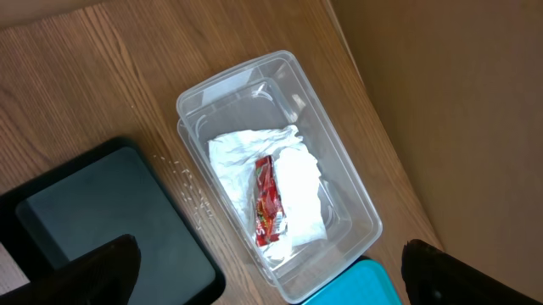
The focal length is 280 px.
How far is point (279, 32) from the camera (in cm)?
50.9
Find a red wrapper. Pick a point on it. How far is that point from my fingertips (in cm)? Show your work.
Where the fingertips would meet: at (270, 250), depth ≈ 9.5 cm
Red wrapper: at (270, 213), depth ≈ 41.3 cm
Forward = object depth − fingertip depth = 41.3 − 9.5 = 31.8 cm
Right of the fingertips ≈ -0.3 cm
Down from the fingertips ≈ 5.6 cm
Distance = √(forward² + right² + down²) = √(31.8² + (-0.3)² + 5.6²) = 32.3 cm
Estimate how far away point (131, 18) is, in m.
0.429
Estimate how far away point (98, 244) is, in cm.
38.4
